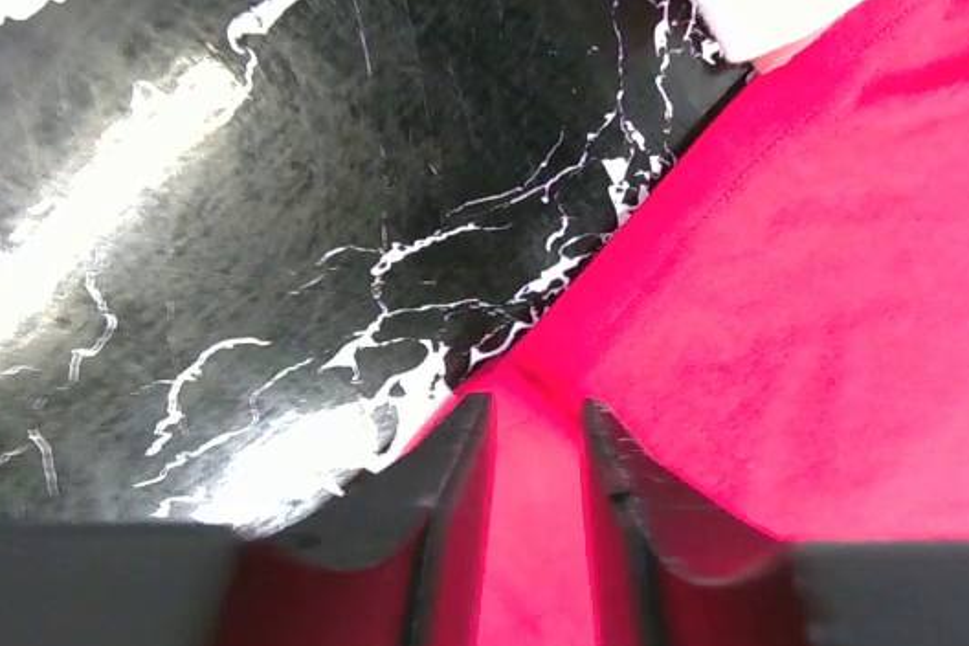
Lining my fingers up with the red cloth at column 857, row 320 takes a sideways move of 9.3 centimeters right.
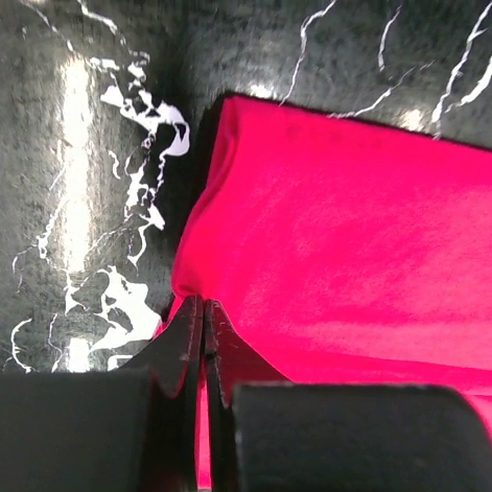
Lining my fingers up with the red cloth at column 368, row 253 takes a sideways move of 6.4 centimeters right.
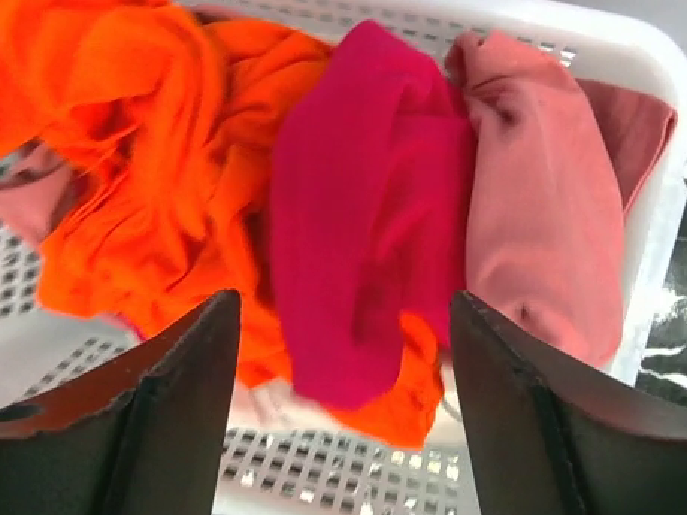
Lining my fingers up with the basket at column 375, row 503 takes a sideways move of 1.5 centimeters right.
